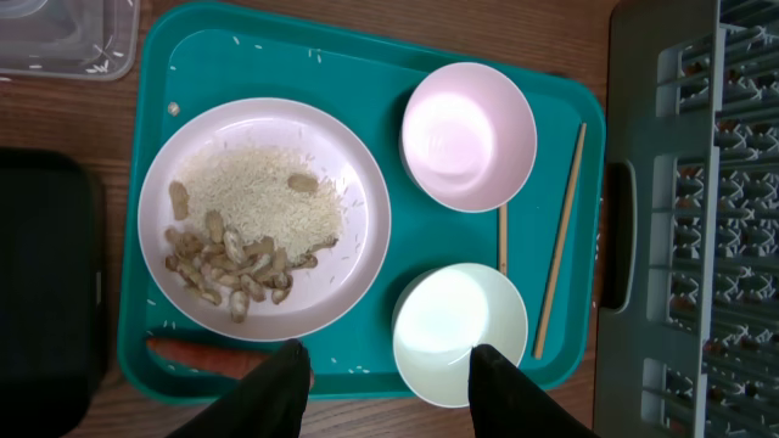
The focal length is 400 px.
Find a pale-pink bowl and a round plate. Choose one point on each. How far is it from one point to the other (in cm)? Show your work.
Pale-pink bowl: at (469, 141), depth ≈ 36.2 cm
Round plate: at (252, 122), depth ≈ 30.6 cm
Difference across the image ≈ 17.9 cm
Depth difference = 36.2 − 30.6 = 5.6 cm
Total distance = √(difference across the image² + depth difference²) = √(17.9² + 5.6²) = 18.8 cm
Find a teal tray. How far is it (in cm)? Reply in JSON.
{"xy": [203, 71], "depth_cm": 30.1}
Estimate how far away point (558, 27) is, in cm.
39.3
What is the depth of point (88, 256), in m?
0.282
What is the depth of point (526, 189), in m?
0.387
